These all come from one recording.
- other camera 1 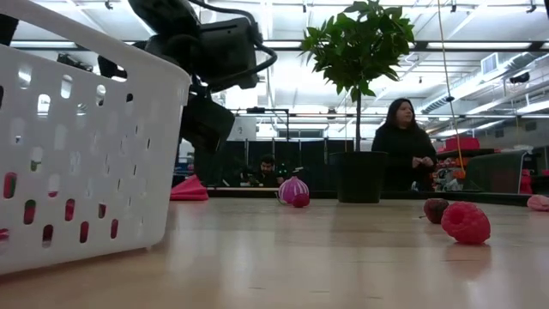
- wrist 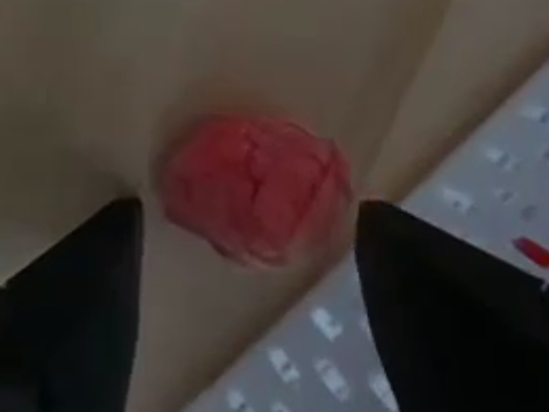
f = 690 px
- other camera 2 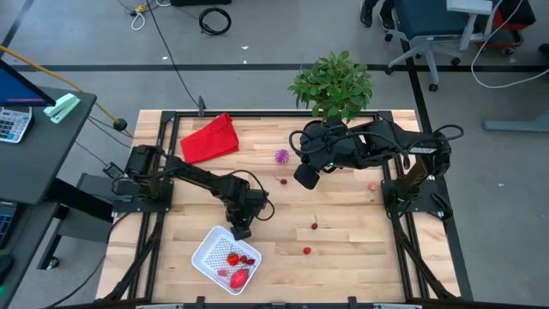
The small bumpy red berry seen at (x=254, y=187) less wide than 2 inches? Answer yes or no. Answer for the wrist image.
Yes.
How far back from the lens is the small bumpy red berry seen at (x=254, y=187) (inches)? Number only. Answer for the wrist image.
4.0
